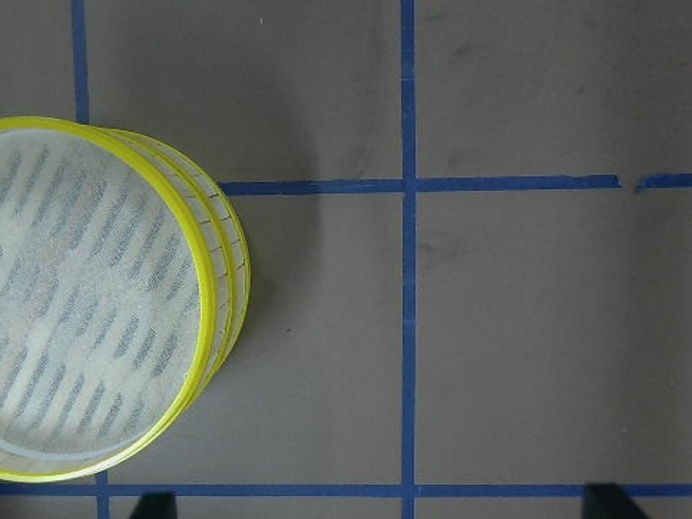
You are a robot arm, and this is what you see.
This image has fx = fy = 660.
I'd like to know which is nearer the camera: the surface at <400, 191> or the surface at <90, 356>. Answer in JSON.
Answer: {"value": "surface at <90, 356>"}
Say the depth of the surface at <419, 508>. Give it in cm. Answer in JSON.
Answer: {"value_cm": 52.4}
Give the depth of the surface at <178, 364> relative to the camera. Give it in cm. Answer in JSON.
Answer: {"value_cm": 42.1}
